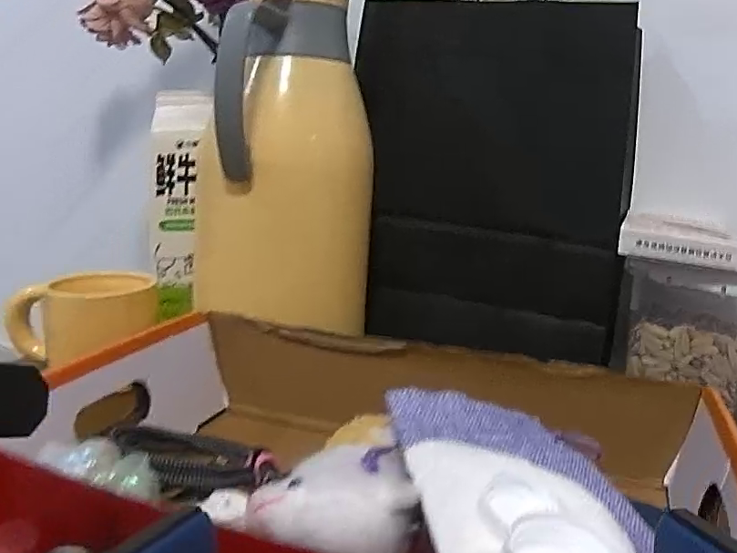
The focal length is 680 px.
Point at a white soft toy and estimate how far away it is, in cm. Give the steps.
Position in the image: (346, 503)
Edges: (269, 482), (410, 511)
Span in pixels = sqrt((410 - 269)^2 + (511 - 482)^2) = 144 px
True span: about 5.5 cm
Depth = focal length * true span / span in pixels = 680 * 5.5 / 144 = 26.0 cm
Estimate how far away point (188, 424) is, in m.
0.402
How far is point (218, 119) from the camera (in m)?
0.411
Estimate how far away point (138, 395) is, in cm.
35.9
